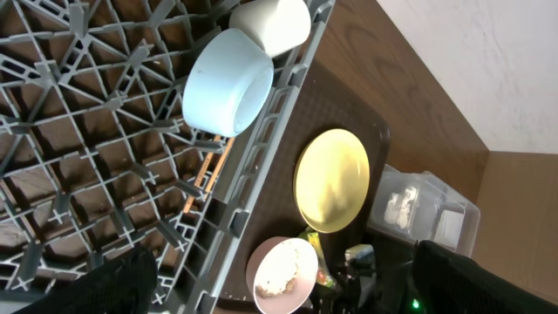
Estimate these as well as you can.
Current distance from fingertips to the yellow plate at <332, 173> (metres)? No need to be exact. 0.43 metres away.
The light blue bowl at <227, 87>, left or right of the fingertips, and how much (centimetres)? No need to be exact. That's 5 centimetres to the left.
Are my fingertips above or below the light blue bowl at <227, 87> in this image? In the image, the fingertips are below the light blue bowl at <227, 87>.
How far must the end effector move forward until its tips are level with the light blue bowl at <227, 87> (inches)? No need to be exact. Something like 8 inches.
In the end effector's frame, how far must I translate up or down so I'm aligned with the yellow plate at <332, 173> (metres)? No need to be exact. Go 0.18 metres down.
